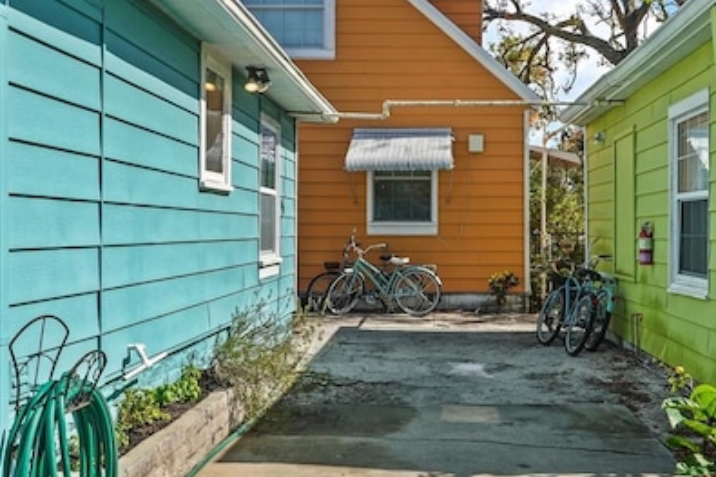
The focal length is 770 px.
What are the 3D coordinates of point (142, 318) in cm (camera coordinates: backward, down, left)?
(-437, 43, 116)

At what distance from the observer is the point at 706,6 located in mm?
4364

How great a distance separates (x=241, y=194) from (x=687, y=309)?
3.69m

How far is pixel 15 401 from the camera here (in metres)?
3.01

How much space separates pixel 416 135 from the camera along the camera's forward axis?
11.0 meters

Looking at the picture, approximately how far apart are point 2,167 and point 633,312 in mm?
6051

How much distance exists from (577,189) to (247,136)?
1043 centimetres

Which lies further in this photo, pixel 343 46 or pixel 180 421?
pixel 343 46

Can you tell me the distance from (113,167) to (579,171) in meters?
14.1

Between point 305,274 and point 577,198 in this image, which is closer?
point 305,274

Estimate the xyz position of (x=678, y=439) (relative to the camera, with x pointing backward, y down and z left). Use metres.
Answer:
(-1.75, 0.47, -0.75)

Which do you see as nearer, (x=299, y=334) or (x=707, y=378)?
(x=707, y=378)

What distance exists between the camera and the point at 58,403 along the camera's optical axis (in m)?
2.68

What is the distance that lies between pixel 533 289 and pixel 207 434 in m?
8.22

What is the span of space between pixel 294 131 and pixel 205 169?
11.8ft

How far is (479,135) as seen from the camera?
11.0 metres

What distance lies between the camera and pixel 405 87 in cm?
1118

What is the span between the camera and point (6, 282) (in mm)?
2886

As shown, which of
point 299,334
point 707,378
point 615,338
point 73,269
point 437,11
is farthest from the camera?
point 437,11

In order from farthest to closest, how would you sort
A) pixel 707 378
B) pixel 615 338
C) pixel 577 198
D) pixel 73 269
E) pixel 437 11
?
pixel 577 198 > pixel 437 11 > pixel 615 338 > pixel 707 378 > pixel 73 269

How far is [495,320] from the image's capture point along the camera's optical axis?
10278 millimetres

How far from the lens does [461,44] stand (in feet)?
36.2

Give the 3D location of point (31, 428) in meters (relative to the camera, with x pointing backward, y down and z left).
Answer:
(-2.51, 0.58, 0.99)
